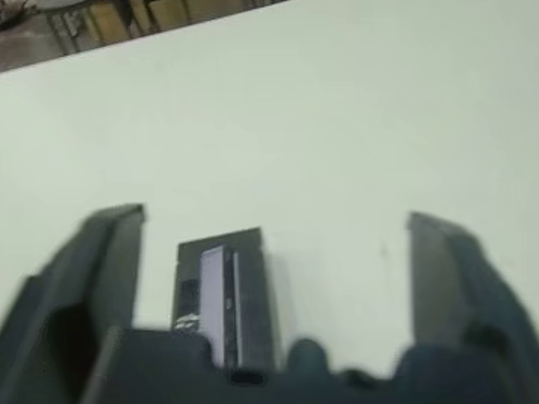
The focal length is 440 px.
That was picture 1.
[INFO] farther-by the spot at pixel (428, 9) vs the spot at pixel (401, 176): 0.198m
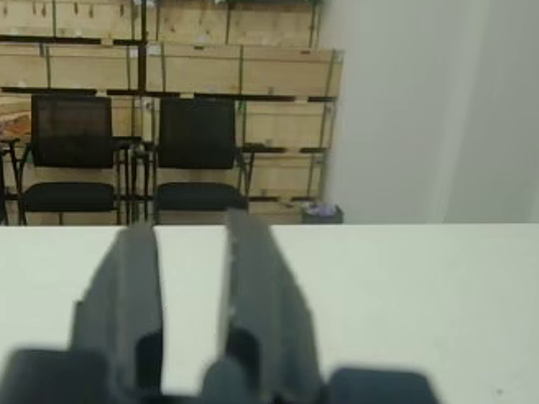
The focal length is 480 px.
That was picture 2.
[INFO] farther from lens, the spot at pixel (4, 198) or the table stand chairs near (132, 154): The table stand chairs near (132, 154)
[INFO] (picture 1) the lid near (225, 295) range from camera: 0.230m
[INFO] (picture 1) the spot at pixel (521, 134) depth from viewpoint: 0.325m
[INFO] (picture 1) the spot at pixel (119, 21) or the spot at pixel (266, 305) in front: The spot at pixel (266, 305)
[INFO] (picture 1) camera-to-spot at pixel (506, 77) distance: 0.384m
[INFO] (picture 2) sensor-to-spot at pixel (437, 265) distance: 0.563m
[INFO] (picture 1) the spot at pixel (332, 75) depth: 0.451m
